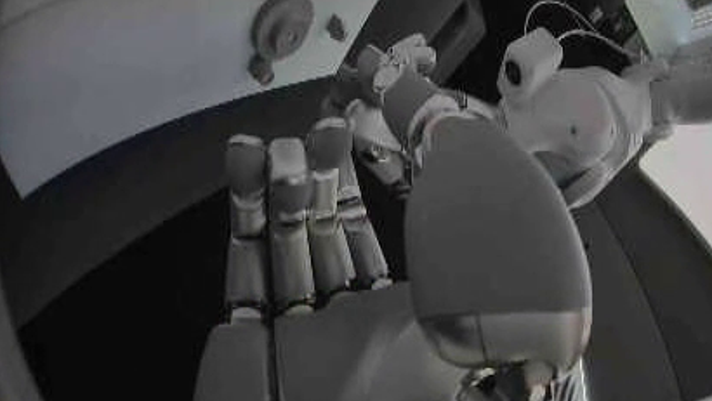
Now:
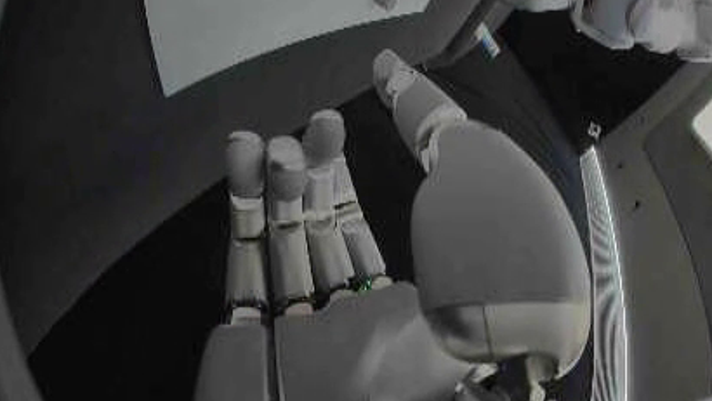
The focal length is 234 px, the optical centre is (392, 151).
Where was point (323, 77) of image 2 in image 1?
[207, 153]
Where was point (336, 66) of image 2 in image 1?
[221, 142]
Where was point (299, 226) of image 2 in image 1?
moved
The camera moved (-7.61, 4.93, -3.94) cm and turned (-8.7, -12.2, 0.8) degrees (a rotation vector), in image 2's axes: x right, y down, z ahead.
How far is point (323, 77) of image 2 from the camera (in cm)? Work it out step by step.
Same point in image 1: (207, 153)
Lens distortion: too large to triangulate
Depth by eye ≈ 31.3 cm
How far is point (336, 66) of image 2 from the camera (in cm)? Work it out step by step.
Same point in image 1: (221, 142)
Lens distortion: too large to triangulate
Depth by eye ≈ 31.8 cm
